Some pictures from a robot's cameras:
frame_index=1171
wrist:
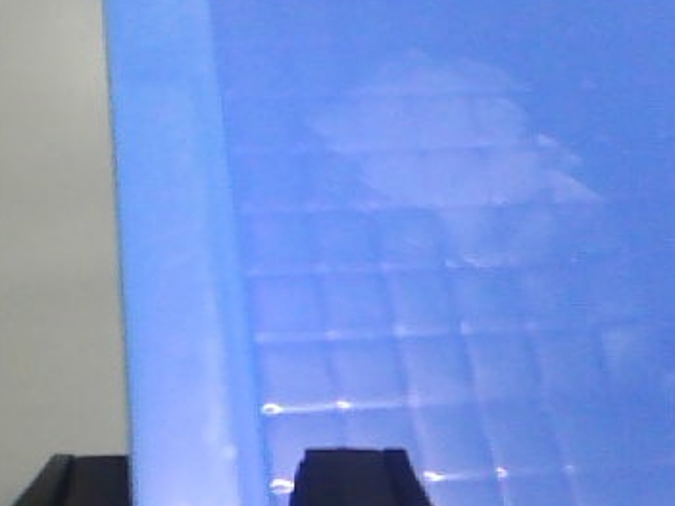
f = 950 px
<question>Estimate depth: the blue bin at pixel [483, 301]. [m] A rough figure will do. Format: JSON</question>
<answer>{"value_m": 0.28}</answer>
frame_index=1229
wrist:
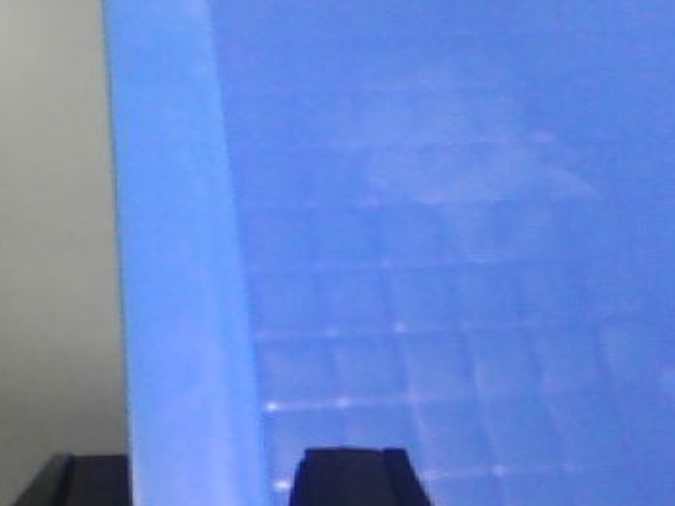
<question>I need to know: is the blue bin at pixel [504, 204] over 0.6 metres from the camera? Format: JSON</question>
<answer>{"value": false}</answer>
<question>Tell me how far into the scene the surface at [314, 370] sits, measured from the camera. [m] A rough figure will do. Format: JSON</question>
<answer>{"value_m": 0.27}</answer>
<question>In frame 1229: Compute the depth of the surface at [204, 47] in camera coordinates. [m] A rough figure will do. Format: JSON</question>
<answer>{"value_m": 0.15}</answer>
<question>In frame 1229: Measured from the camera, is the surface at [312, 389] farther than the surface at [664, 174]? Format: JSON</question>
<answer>{"value": false}</answer>
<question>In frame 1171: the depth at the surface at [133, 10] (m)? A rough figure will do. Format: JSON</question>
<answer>{"value_m": 0.13}</answer>
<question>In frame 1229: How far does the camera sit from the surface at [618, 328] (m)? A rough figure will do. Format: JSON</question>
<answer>{"value_m": 0.29}</answer>
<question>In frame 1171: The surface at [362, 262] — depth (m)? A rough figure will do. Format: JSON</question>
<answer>{"value_m": 0.28}</answer>
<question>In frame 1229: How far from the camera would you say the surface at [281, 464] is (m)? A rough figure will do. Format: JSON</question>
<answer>{"value_m": 0.32}</answer>
